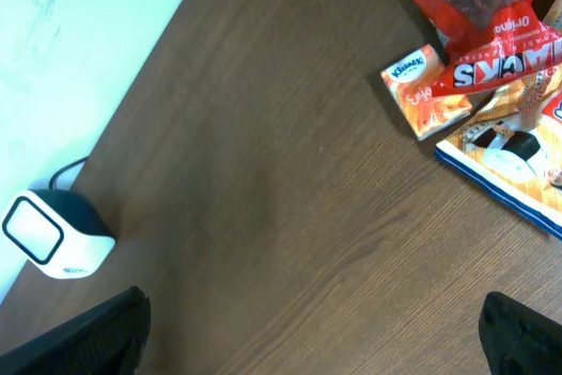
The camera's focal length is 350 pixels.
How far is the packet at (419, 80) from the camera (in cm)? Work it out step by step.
True span ≈ 7.5 cm
Endpoints: (405, 56), (446, 125)
Span in the image = √((446 − 405)² + (125 − 56)²) = 80 px
Distance from the camera = focal length × true span ÷ span in the image = 350 × 7.5 ÷ 80 = 32.8 cm
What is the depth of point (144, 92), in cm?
50.6
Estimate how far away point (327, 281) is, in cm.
37.5
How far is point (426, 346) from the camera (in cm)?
33.2
